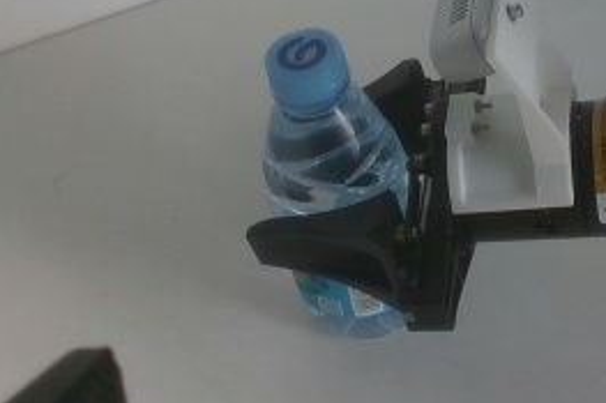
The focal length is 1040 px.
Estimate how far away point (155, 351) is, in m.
0.507
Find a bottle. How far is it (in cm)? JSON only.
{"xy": [332, 150], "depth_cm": 41.4}
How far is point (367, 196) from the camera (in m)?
0.423
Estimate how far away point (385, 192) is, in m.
0.423
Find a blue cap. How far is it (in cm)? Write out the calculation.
Pixel: (307, 63)
Endpoints: (295, 33), (321, 112)
Span in pixels = sqrt((321 - 295)^2 + (112 - 33)^2) = 83 px
Physical span ≈ 3.2 cm
Distance from the camera = focal length * physical span / span in pixels = 1040 * 3.2 / 83 = 40.1 cm
